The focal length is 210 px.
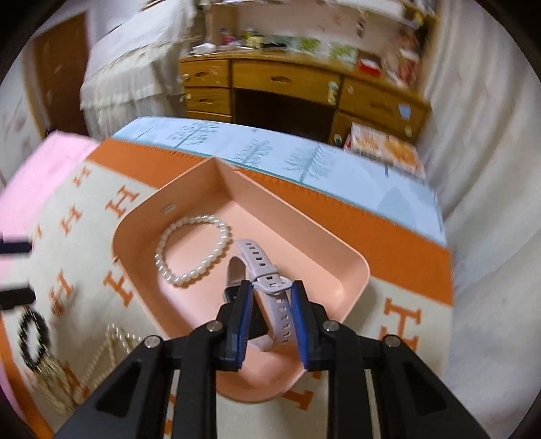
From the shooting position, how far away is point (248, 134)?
0.310 metres

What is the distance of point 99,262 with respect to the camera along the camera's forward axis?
16.7 centimetres

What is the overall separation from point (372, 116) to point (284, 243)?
28.97 inches

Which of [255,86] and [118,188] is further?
[255,86]

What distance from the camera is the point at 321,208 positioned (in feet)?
0.725

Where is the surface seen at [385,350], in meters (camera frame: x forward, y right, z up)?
(0.060, 0.043, -0.045)

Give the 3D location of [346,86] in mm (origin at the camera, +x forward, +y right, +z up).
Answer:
(588, 279, 544)

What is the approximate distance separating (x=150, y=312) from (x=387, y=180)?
0.318m

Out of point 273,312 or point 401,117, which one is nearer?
point 273,312

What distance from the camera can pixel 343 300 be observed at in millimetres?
154

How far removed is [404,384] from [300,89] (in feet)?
2.930

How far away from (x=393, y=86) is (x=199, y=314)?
858mm

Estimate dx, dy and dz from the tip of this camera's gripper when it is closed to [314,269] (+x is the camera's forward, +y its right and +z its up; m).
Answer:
(0.045, 0.036, 0.004)

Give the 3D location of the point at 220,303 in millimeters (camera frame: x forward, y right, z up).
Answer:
(156, -41, -57)

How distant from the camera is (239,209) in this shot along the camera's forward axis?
21.1 cm

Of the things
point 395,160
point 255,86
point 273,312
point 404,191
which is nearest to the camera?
point 273,312

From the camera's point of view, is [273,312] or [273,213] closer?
[273,312]

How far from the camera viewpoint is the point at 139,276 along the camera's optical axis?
0.156 m

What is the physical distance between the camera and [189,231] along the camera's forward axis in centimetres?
19.3

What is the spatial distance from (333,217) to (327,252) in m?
0.068

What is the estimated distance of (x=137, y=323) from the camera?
0.140m

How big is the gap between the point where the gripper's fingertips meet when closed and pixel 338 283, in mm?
68

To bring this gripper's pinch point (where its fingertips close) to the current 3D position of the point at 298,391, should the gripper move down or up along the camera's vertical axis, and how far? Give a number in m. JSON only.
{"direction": "down", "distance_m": 0.082}

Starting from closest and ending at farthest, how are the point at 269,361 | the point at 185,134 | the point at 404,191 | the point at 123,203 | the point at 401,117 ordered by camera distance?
the point at 269,361, the point at 123,203, the point at 404,191, the point at 185,134, the point at 401,117

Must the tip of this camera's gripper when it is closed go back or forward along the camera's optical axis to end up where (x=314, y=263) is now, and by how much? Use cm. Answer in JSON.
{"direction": "forward", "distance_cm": 4.8}

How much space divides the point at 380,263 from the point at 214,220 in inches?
6.71

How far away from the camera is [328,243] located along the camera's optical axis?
0.151m
